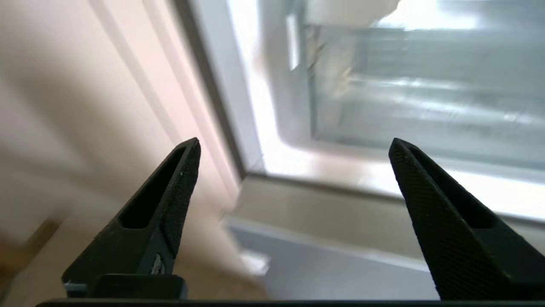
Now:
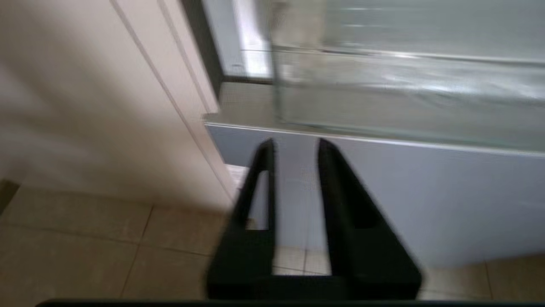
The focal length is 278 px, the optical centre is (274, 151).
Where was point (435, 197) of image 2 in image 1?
out of view
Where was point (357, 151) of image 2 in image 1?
[373, 268]
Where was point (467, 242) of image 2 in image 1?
out of view
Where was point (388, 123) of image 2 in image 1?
[409, 243]
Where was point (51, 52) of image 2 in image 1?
[100, 133]
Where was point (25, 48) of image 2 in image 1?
[81, 129]
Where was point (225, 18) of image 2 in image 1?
[247, 129]
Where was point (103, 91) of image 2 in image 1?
[138, 165]
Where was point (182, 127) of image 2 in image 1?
[206, 203]
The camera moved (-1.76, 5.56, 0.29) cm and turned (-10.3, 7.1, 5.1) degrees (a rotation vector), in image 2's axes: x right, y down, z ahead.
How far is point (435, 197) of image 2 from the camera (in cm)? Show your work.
Match in image 1: out of view, so can't triangulate
Estimated depth ~ 35.9 cm
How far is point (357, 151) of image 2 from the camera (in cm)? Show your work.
Match in image 1: (373, 268)
Lens distortion: small
With the camera's turn undone = (373, 268) rotated by (10.3, -7.1, -5.1) degrees = (338, 203)
Parallax in y = 203 - 151 = 52 px
Pixels from centre = 203 - 151 = 52 px
Depth = (focal length * move down - pixels from centre * move ahead) / parallax = (278 * 5.56 - 52 * 0.29) / 52 = (1545.68 - 15.08) / 52 = 1530.6 / 52 = 29.4 cm
